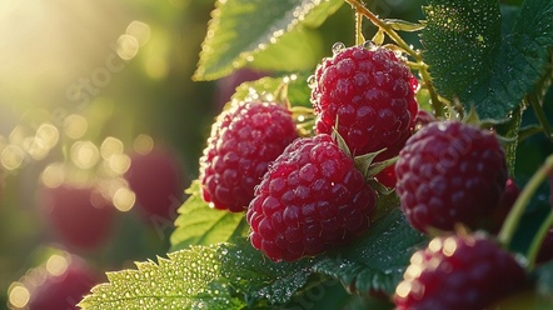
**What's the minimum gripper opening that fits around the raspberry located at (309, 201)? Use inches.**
Something like 0.7 inches.

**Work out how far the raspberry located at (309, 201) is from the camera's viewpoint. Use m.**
Close to 0.237 meters.

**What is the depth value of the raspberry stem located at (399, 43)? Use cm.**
About 25.4 centimeters from the camera.

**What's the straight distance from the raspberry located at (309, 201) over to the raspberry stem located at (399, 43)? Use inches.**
Close to 1.4 inches.

